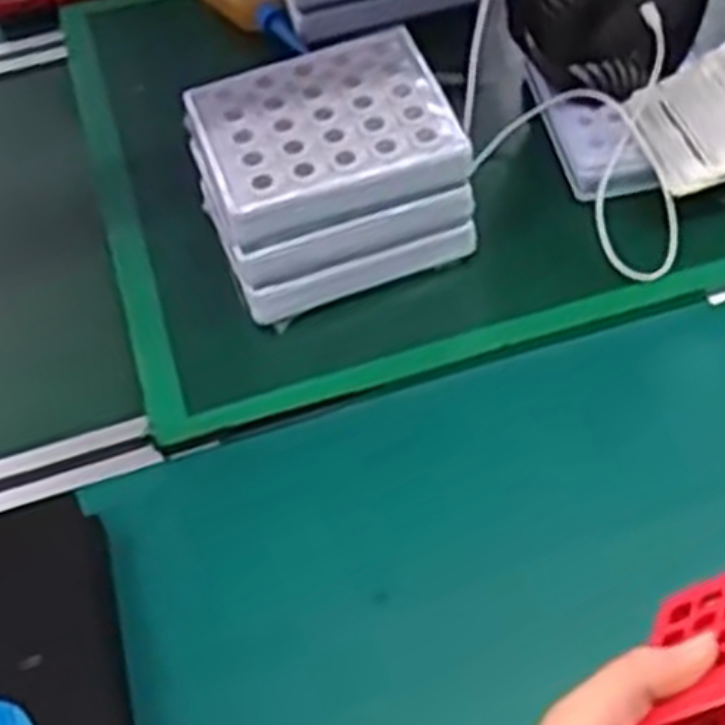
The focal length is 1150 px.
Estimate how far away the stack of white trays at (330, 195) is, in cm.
79.9
